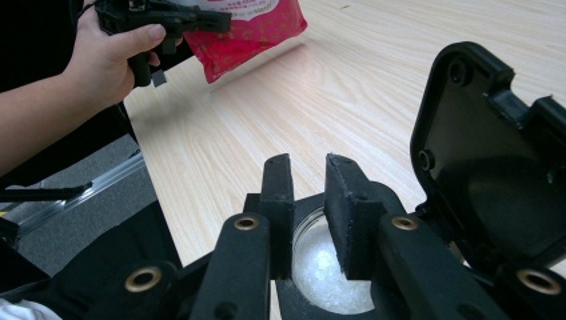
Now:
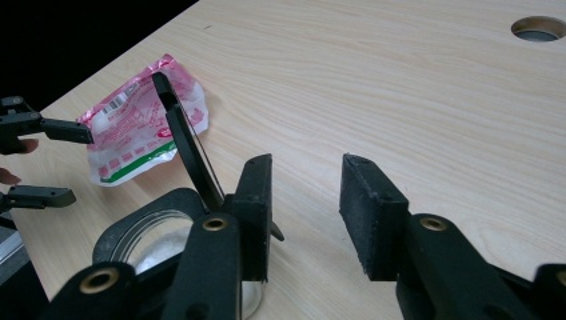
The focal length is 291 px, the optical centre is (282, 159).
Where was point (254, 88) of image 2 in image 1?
[403, 81]
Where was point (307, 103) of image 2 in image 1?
hidden
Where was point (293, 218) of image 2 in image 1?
hidden
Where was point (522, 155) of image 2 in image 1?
out of view
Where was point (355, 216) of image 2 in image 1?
on the gripper
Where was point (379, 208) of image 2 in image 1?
on the gripper
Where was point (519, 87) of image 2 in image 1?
out of view
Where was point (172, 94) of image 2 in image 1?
moved
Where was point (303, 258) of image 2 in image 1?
hidden
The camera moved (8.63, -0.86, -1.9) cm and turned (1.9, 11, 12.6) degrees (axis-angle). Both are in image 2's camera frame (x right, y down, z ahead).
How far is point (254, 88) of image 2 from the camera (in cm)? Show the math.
In image 1: (403, 81)
Lens distortion: small
With the camera's turn undone = (403, 81) rotated by (-1.9, -11, -12.6) degrees = (324, 78)
Disparity in x = 324 - 254 = 70 px
Pixels from centre = 324 - 282 = 42 px
Depth = (focal length * move right - pixels from centre * move ahead) / disparity = (291 * 8.63 - 42 * (-1.9)) / 70 = (2511.33 - (-79.8)) / 70 = 2591.13 / 70 = 37.0 cm
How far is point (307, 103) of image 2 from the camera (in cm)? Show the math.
In image 1: hidden, so can't triangulate
Estimated depth ≈ 32.8 cm
